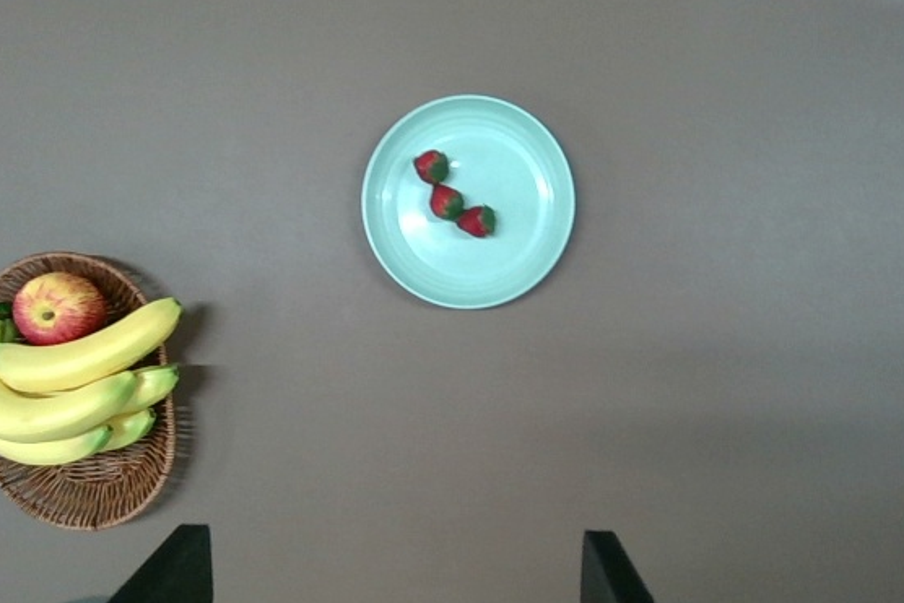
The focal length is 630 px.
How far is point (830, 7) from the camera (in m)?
0.584
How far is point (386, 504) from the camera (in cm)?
64.2
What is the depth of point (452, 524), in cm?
64.0
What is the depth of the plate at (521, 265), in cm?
58.9
